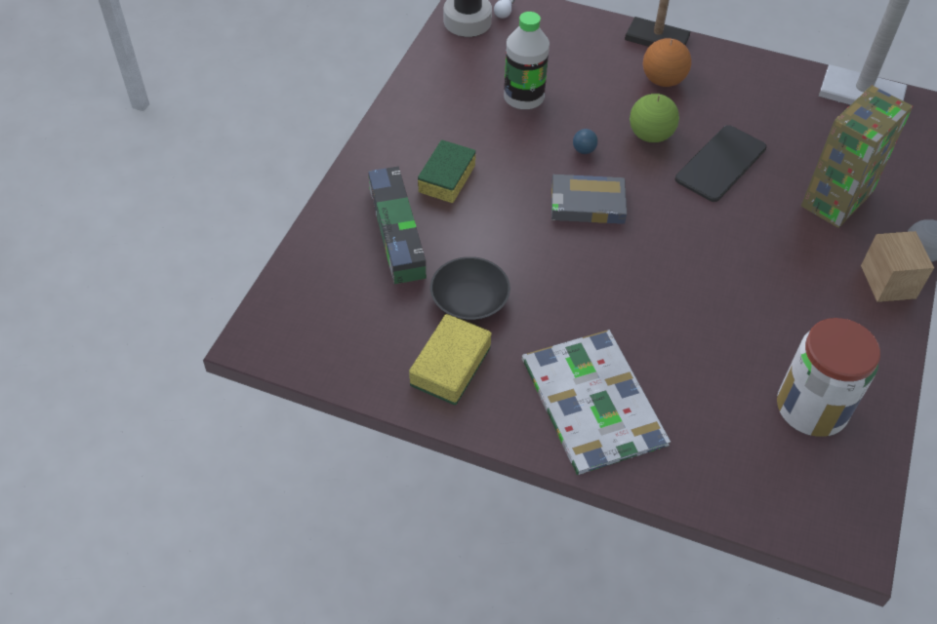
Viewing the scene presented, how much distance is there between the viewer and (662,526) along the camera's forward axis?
122.2 centimetres

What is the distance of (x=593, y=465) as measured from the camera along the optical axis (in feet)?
4.064

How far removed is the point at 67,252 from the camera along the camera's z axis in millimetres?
2571

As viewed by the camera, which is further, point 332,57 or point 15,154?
point 332,57

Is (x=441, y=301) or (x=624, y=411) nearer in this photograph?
(x=624, y=411)

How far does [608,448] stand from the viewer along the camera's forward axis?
4.110ft

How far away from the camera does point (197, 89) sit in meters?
2.942

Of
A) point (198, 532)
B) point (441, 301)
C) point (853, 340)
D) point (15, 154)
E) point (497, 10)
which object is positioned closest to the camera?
point (853, 340)

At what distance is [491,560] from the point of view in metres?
2.100

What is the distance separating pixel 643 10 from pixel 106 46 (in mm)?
1601

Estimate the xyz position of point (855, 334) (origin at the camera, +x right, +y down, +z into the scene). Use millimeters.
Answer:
(446, 26, 1207)

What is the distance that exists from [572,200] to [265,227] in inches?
52.08

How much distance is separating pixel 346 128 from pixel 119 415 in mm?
1017

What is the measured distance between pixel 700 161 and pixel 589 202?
200 mm

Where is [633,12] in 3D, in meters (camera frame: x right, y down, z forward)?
(0.504, -0.914, 3.187)

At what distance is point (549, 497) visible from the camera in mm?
2186

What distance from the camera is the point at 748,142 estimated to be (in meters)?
1.580
